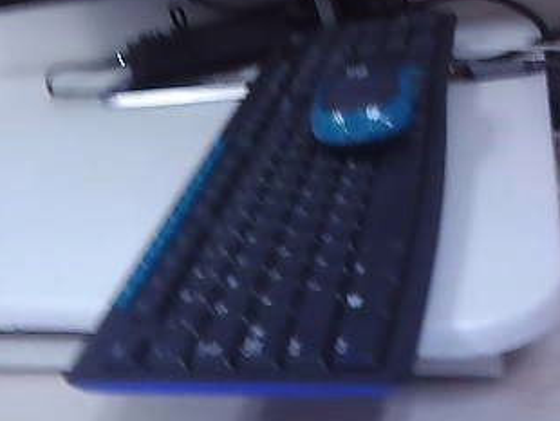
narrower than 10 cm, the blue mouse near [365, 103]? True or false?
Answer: True
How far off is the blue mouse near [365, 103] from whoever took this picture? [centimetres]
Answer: It's roughly 43.3 cm from the lens.
